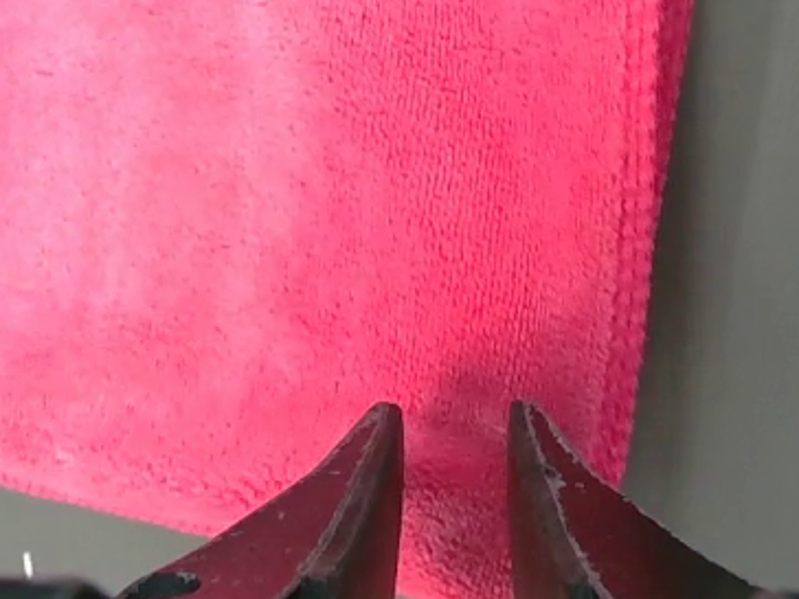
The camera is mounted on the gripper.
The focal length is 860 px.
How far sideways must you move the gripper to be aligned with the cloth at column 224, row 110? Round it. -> Compared with the fingertips, the cloth at column 224, row 110 sits off to the side by 5 cm left.
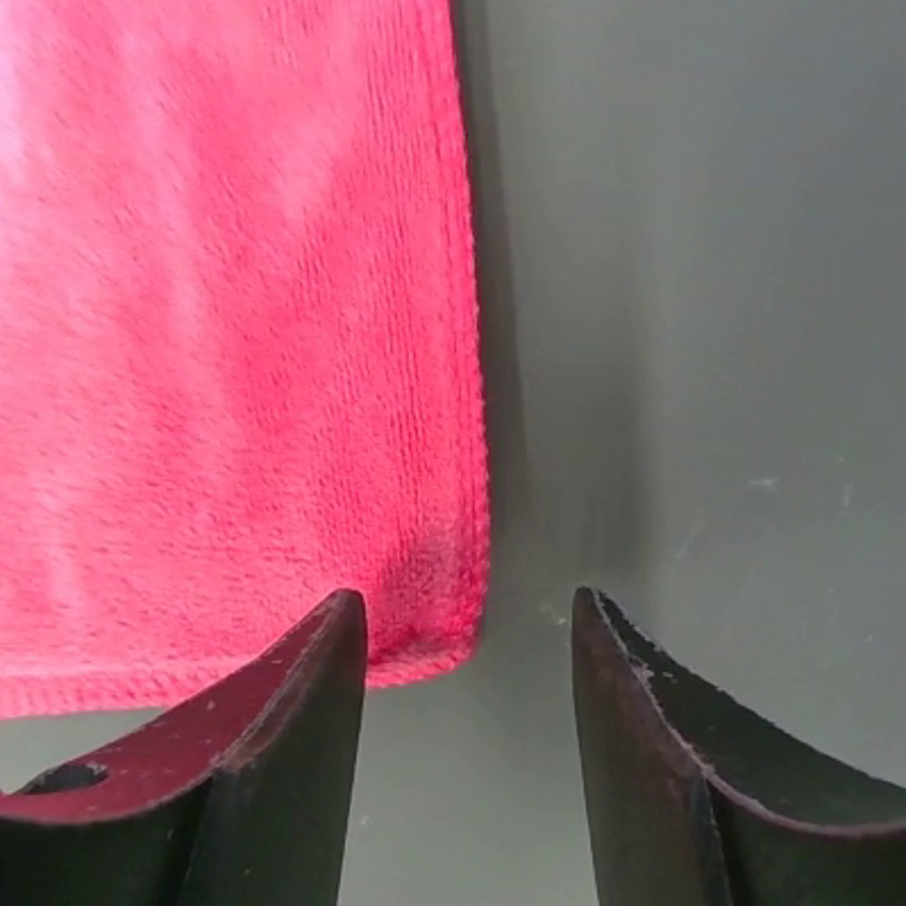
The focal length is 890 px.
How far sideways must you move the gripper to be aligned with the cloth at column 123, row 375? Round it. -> Compared with the fingertips, the cloth at column 123, row 375 sits off to the side by 6 cm left.
